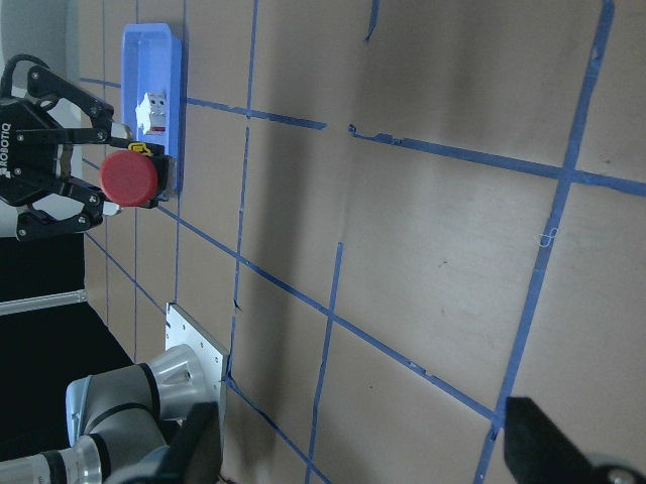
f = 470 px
Input: gripper to the red cap move?? left right up down fwd back
(1) left: 0.17 m; up: 0.09 m; forward: 0.21 m (2) right: 0.17 m; up: 0.09 m; forward: 0.21 m (3) right: 0.17 m; down: 0.09 m; forward: 0.21 m (4) left: 0.17 m; down: 0.09 m; forward: 0.21 m
Output: (1) left: 0.17 m; up: 0.09 m; forward: 0.21 m
